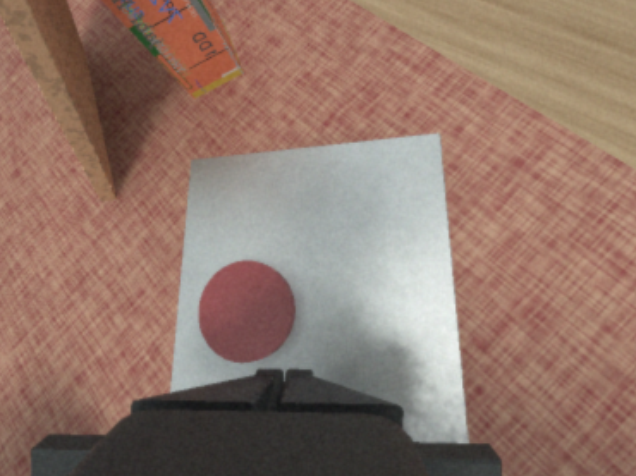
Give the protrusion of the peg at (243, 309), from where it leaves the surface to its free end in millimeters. 7
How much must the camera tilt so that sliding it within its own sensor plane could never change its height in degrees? 17
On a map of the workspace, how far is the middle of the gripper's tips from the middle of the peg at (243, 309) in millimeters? 37
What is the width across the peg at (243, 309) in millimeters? 45
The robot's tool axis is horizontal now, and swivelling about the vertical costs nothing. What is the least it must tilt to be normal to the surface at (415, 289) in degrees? 90
